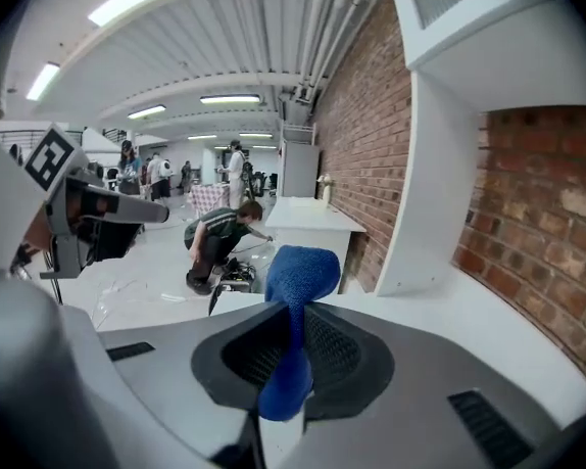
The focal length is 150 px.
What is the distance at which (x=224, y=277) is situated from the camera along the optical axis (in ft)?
4.241

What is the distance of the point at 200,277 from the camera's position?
1.237 meters

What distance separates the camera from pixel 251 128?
3.626m

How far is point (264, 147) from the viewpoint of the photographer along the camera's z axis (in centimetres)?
377.6

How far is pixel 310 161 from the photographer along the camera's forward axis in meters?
2.116

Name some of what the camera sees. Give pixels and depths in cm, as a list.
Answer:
- cloth [298, 274]: 10.9 cm

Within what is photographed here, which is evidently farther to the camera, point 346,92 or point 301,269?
point 346,92

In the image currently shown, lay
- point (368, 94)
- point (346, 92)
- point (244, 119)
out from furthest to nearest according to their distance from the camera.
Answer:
1. point (244, 119)
2. point (346, 92)
3. point (368, 94)

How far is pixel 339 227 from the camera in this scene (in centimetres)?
91.7

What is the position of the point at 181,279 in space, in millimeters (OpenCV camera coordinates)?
(-1119, 458, 1347)

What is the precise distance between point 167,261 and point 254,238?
4.258ft

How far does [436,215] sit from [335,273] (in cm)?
33.3

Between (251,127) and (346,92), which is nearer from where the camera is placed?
(346,92)

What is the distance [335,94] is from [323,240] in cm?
186.2

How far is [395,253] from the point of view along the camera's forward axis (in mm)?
299

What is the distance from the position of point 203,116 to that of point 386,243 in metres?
5.305

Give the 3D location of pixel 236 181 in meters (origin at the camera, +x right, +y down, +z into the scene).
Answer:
(-1.047, -0.972, 2.681)

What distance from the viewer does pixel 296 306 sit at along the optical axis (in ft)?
0.333
